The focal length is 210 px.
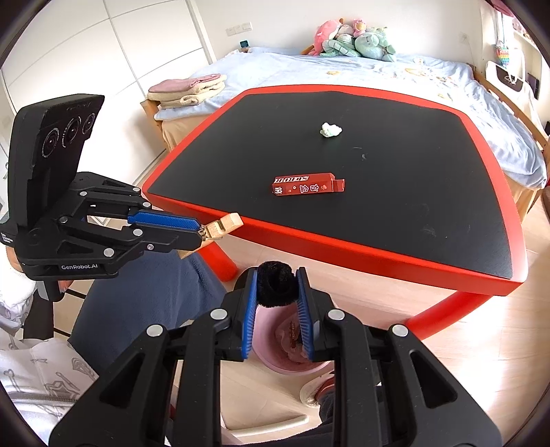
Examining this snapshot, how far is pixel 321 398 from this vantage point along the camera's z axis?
13.41 inches

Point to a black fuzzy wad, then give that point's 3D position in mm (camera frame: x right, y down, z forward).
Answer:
(276,281), at (1, 32, 116)

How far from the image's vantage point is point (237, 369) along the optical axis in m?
0.55

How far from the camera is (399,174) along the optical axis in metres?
0.27

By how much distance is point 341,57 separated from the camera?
3.245 feet

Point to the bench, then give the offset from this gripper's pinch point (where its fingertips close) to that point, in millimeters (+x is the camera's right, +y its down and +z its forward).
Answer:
(395, 220), offset (144, -40, 95)

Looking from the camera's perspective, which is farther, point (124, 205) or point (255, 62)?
point (255, 62)

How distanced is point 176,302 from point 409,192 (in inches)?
14.54

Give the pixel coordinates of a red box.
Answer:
(306, 185)

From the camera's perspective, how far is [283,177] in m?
0.29

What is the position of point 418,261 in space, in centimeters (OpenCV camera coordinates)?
(15.6, 4.1, 18.8)

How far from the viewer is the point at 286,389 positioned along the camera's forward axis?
484 mm

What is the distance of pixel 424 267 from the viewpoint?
185mm

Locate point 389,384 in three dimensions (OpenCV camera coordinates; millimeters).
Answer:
(39, 55, 49)

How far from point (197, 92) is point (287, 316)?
959 millimetres

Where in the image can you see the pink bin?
(275, 360)

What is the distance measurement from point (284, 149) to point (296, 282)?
0.946 ft

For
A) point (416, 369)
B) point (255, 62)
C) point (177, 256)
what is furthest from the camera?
point (255, 62)

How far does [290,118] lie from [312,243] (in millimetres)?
308

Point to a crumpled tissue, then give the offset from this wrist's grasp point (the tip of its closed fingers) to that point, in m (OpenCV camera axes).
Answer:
(330, 129), offset (0.097, -0.200, 0.209)

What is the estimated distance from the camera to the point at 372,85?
0.63 meters

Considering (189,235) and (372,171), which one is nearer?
(189,235)
